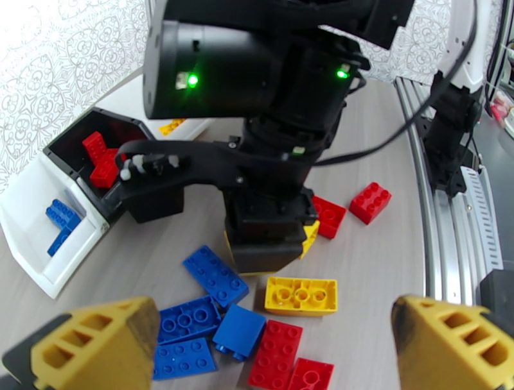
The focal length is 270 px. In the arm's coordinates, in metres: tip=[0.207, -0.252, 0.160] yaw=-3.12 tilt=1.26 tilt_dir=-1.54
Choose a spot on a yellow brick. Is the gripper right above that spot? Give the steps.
Yellow brick: pixel (290, 297)
Where the gripper would land: (274, 359)
Error right in the image: about 0.014 m
Error up in the image: about 0.058 m
Image right, in the arm's axes = (cos(yaw), sin(yaw)) = (cos(-3.12), sin(-3.12)) = (-1.000, -0.022)
Image up, in the arm's axes = (-sin(yaw), cos(yaw)) = (0.022, -1.000)
Move = error right * image right + error up * image up = 0.014 * (-1.000, -0.022) + 0.058 * (0.022, -1.000) = (-0.013, -0.058) m
Goal = tip + move = (0.207, -0.252) + (-0.013, -0.058) = (0.194, -0.310) m
Length of the move = sqrt((-0.013)^2 + (-0.058)^2) = 0.059 m
Lined up (within 0.02 m)? 0.059 >= 0.02, so no
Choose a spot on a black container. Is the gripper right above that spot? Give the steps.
Black container: pixel (65, 151)
Where the gripper would land: (274, 359)
Error right in the image: about -0.321 m
Error up in the image: about 0.232 m
Image right, in the arm's axes = (cos(yaw), sin(yaw)) = (cos(-3.12), sin(-3.12)) = (-1.000, -0.022)
Image up, in the arm's axes = (-sin(yaw), cos(yaw)) = (0.022, -1.000)
Move = error right * image right + error up * image up = -0.321 * (-1.000, -0.022) + 0.232 * (0.022, -1.000) = (0.326, -0.225) m
Goal = tip + move = (0.207, -0.252) + (0.326, -0.225) = (0.533, -0.477) m
Length of the move = sqrt(0.326^2 + (-0.225)^2) = 0.396 m
Lined up (within 0.02 m)? 0.396 >= 0.02, so no
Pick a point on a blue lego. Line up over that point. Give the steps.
Blue lego: pixel (211, 272)
Where the gripper would land: (274, 359)
Error right in the image: about -0.058 m
Error up in the image: about 0.081 m
Image right, in the arm's axes = (cos(yaw), sin(yaw)) = (cos(-3.12), sin(-3.12)) = (-1.000, -0.022)
Image up, in the arm's axes = (-sin(yaw), cos(yaw)) = (0.022, -1.000)
Move = error right * image right + error up * image up = -0.058 * (-1.000, -0.022) + 0.081 * (0.022, -1.000) = (0.060, -0.080) m
Goal = tip + move = (0.207, -0.252) + (0.060, -0.080) = (0.267, -0.332) m
Length of the move = sqrt(0.060^2 + (-0.080)^2) = 0.100 m
Lined up to begin with (within 0.02 m)? 0.100 >= 0.02, so no
